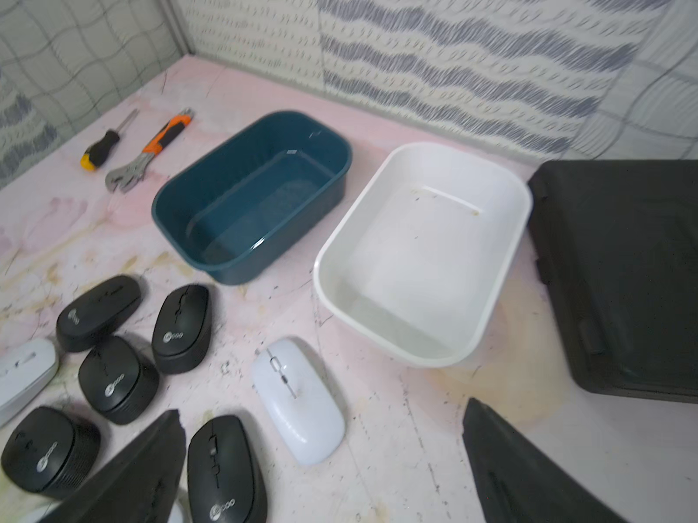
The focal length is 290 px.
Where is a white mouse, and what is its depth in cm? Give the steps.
Position in the image: (299, 399)
Edges: (271, 417), (325, 385)
Span in pixels = √((325 − 271)² + (417 − 385)²) = 63 px
Physical span ≈ 5.8 cm
Depth = focal length × physical span / span in pixels = 290 × 5.8 / 63 = 26.7 cm
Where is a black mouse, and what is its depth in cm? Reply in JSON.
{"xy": [224, 471], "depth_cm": 25.2}
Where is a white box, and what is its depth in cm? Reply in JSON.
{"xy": [424, 253], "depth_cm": 35.8}
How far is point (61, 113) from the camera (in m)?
0.572
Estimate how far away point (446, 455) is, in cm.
26.4
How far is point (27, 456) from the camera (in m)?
0.270
